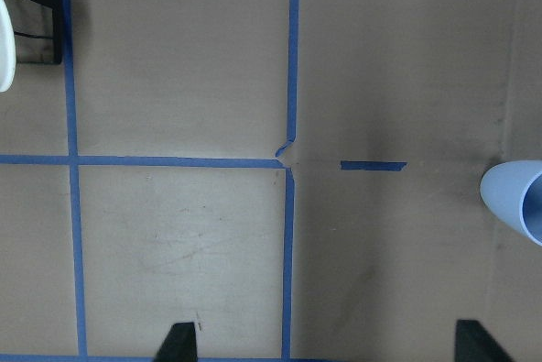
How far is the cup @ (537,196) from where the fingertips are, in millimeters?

It measures 394 mm.

